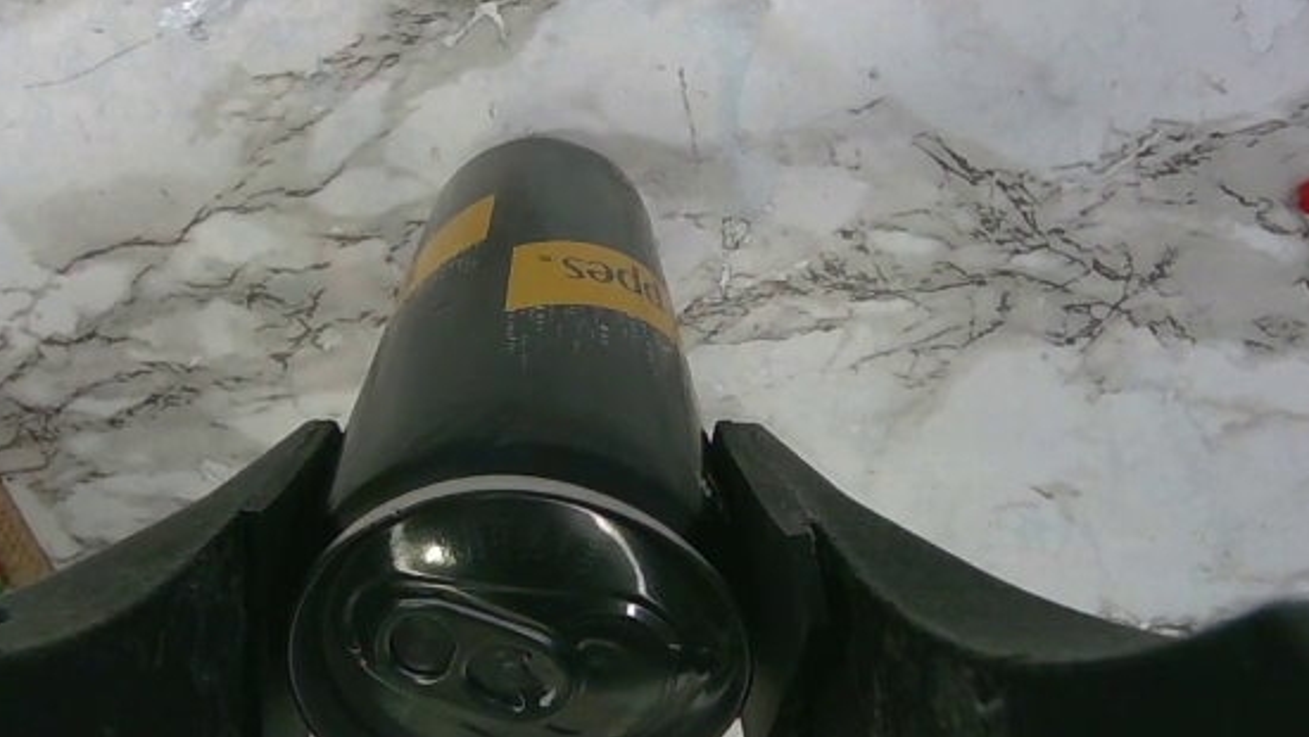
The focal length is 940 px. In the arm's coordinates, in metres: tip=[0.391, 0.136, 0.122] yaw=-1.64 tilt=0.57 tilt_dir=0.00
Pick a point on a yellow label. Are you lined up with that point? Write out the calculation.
Yellow label: at (590, 286)
Spot straight below the gripper: (531, 437)
Offset right in the image: about 0.009 m
Offset up in the image: about 0.024 m
Image right, in the arm's axes = (cos(yaw), sin(yaw)) = (cos(-1.64), sin(-1.64)) = (-0.069, -0.998)
Image up, in the arm's axes = (-sin(yaw), cos(yaw)) = (0.998, -0.069)
Move = offset right * image right + offset up * image up = 0.009 * (-0.069, -0.998) + 0.024 * (0.998, -0.069) = (0.023, -0.011) m
Goal = tip + move = (0.391, 0.136) + (0.023, -0.011) = (0.414, 0.125) m
Length of the move = sqrt(0.023^2 + (-0.011)^2) = 0.025 m
Lined up (within 0.02 m)? 0.025 >= 0.02, so no
